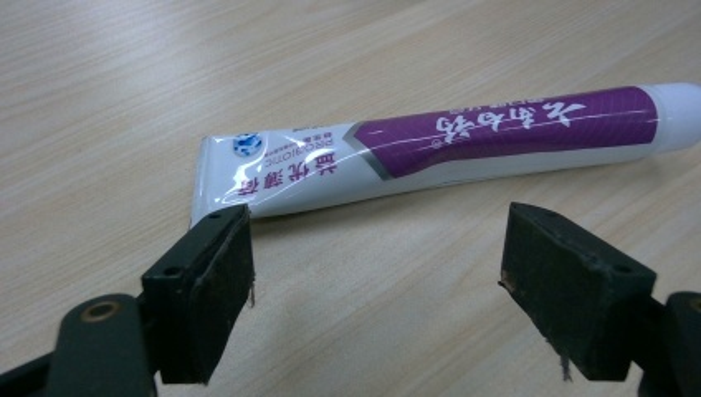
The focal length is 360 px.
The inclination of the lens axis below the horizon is 60 degrees.
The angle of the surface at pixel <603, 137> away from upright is 33 degrees.
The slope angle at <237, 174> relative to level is 6 degrees.
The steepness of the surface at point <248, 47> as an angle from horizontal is 0 degrees.
